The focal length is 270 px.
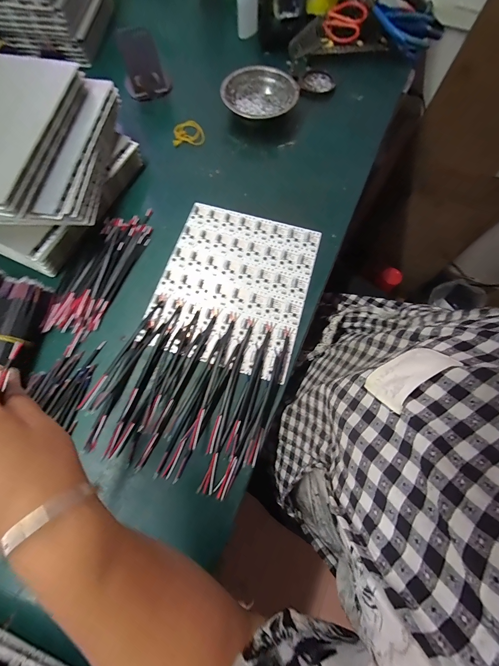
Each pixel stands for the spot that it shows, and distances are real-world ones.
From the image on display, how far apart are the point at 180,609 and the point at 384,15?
32.80 inches

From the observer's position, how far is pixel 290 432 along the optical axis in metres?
0.332

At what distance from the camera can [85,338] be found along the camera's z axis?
1.146 ft

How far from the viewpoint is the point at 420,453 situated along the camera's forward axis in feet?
0.536

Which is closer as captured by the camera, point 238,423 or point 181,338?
point 238,423

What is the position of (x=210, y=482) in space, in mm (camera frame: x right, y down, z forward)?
(-44, 167, 297)

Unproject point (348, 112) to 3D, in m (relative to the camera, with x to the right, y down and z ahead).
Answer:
(0.172, -0.382, 0.461)

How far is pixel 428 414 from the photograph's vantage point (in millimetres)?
177

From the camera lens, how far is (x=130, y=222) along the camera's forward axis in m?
0.399

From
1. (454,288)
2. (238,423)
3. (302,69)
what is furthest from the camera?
(454,288)

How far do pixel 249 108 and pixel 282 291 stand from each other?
337 mm

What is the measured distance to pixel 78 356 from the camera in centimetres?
34.3

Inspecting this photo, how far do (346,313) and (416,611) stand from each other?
30.1cm

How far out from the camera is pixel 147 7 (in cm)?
61.6

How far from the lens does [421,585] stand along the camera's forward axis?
139 mm

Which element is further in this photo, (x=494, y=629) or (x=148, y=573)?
(x=148, y=573)

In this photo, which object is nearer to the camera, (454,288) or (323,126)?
(323,126)

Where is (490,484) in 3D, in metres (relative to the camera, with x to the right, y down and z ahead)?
(0.131, 0.082, 0.145)

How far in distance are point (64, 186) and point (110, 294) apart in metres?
0.140

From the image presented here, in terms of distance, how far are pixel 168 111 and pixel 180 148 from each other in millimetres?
77

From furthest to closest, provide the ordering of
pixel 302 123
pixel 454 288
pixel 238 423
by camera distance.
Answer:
pixel 454 288 → pixel 302 123 → pixel 238 423

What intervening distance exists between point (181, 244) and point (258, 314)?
0.158 m

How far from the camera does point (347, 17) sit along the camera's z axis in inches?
18.46
